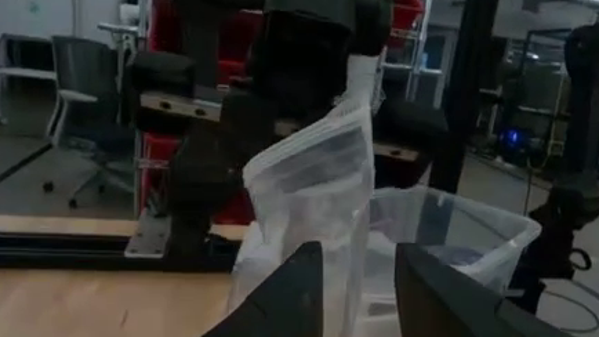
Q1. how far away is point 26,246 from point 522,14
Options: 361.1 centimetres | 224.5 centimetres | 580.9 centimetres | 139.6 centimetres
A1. 580.9 centimetres

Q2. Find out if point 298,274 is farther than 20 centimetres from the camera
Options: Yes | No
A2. No

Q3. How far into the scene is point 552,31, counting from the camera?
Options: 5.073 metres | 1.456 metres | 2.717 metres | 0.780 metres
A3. 5.073 metres

